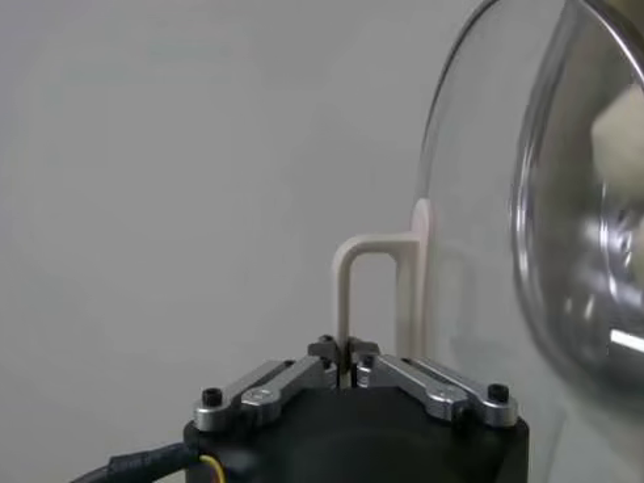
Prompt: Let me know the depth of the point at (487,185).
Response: 55.1 centimeters.

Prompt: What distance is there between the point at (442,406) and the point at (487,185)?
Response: 45.1 centimeters.

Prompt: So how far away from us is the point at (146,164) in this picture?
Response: 56.6 centimeters.

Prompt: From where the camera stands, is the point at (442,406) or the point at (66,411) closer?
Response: The point at (442,406).

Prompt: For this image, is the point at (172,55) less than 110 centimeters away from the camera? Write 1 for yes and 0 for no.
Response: 1

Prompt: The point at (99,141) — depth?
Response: 56.1 centimeters.

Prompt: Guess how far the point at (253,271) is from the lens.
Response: 58.5 centimeters.

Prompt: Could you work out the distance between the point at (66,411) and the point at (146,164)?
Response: 38.5 centimeters.

